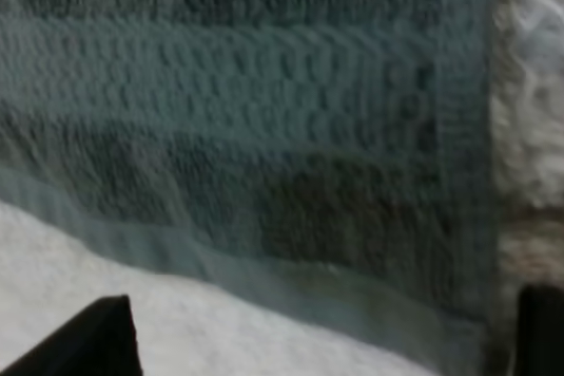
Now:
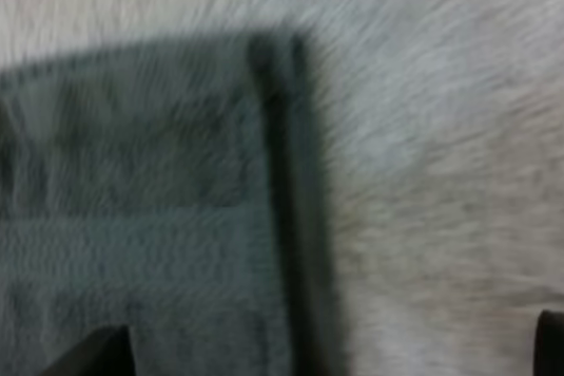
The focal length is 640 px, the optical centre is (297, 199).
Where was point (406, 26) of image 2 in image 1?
out of view
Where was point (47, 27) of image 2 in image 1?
out of view
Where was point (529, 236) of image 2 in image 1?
out of view
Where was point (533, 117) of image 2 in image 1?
out of view
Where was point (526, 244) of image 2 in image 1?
out of view
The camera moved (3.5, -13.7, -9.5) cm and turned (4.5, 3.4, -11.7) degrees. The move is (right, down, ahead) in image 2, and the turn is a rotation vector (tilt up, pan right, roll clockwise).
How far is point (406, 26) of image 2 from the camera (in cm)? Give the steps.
In image 1: out of view, so can't triangulate
Estimated depth ≈ 13.1 cm
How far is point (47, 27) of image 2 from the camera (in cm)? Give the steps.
In image 1: out of view, so can't triangulate
Estimated depth ≈ 21.8 cm
